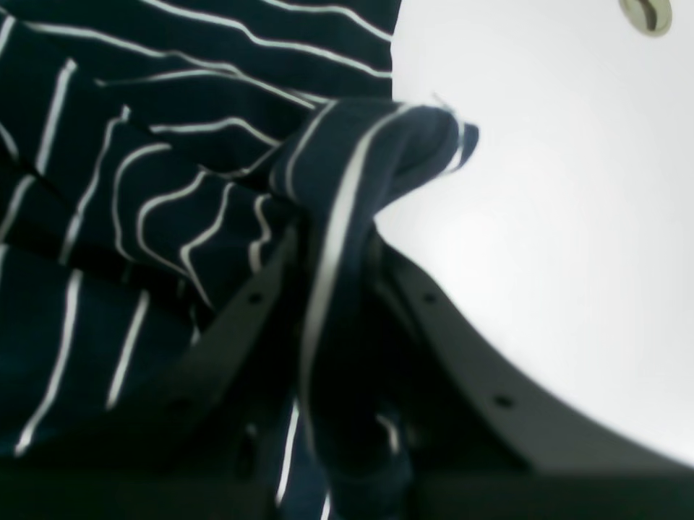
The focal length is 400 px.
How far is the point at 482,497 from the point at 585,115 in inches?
12.89

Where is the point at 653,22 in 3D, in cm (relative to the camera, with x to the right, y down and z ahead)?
(25.0, -19.4, 32.1)

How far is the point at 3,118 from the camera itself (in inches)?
5.82

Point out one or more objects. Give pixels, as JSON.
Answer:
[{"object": "T-shirt", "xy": [24, 217]}]

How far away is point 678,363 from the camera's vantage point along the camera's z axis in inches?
12.61

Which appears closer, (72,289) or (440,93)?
(72,289)

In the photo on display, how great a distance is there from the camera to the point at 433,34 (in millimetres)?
249

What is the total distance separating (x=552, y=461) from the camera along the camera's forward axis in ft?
0.158

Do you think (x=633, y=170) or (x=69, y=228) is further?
(x=633, y=170)

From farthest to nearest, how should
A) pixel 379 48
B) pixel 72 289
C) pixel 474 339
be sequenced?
pixel 379 48 → pixel 72 289 → pixel 474 339

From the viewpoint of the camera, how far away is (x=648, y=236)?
31.1 cm

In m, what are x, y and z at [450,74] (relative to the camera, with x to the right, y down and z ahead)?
(0.066, -0.118, 0.252)

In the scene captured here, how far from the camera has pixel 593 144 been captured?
11.53 inches

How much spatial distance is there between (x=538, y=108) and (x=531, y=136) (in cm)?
2.2

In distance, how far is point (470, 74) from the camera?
25.8 cm

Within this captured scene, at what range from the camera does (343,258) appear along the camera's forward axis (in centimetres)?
9.9

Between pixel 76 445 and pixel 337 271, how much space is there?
0.062 metres

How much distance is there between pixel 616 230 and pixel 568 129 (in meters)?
0.085
